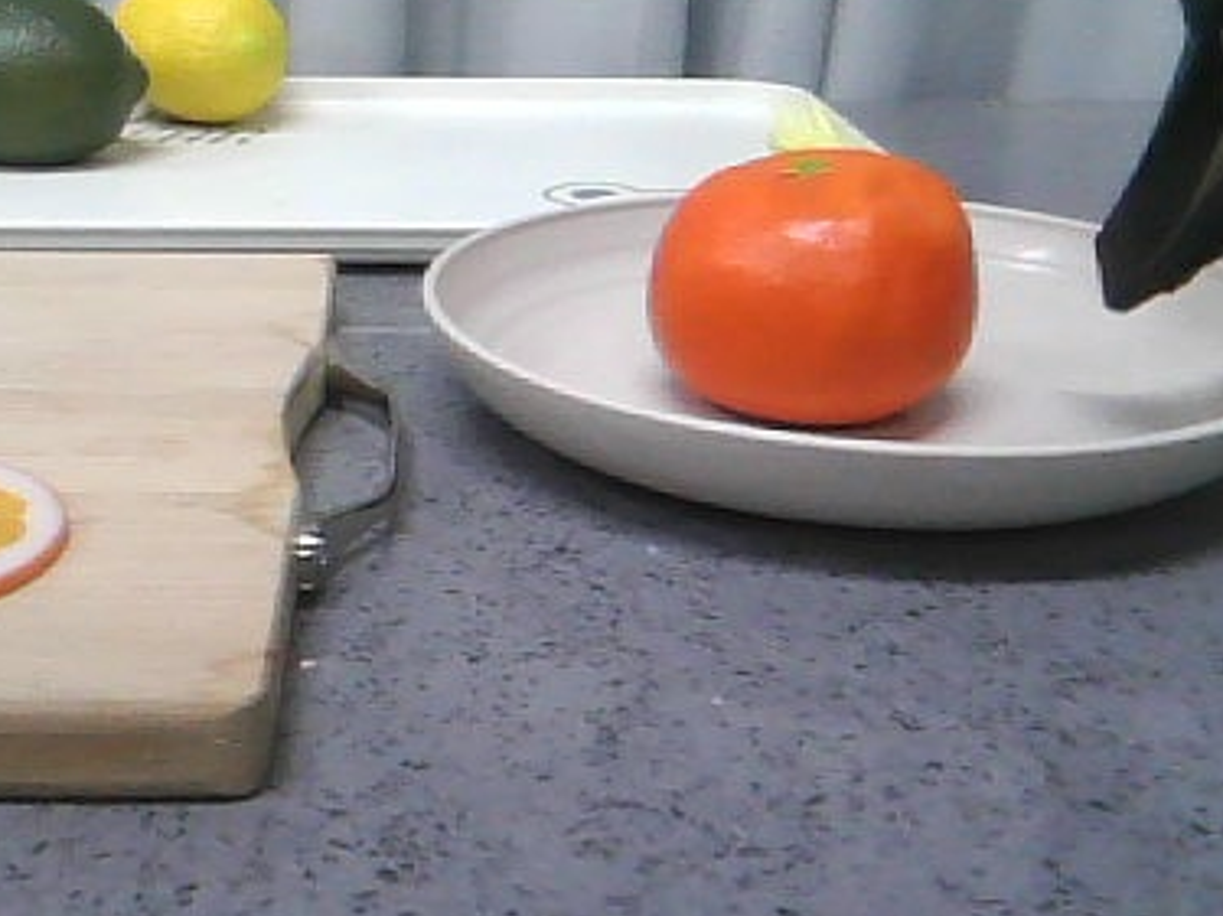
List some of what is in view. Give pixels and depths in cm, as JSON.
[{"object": "green lime", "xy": [8, 76], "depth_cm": 57.4}]
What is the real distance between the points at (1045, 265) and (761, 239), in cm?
13.9
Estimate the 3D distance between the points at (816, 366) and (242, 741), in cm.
16.0
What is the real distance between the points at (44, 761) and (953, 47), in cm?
69.4
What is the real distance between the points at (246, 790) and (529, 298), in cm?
22.7
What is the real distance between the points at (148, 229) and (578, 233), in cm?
13.0
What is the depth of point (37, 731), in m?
0.23
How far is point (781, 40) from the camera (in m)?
0.75
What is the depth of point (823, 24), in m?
0.75
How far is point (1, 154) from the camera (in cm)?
58.9
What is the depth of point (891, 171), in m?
0.34
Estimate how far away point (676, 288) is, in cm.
34.6
